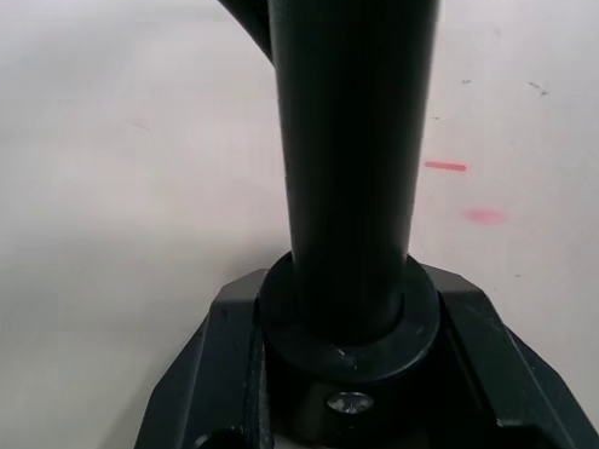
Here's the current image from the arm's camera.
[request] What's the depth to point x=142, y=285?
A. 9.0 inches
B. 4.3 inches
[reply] B
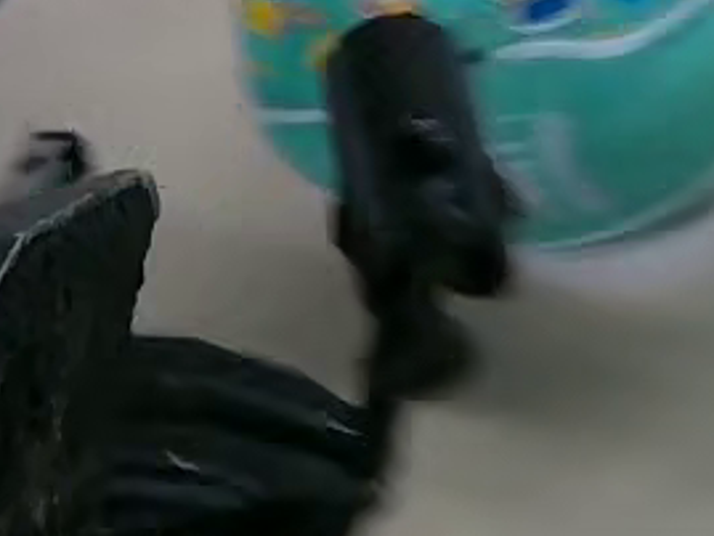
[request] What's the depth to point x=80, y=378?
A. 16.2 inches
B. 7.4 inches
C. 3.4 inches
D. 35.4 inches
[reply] C
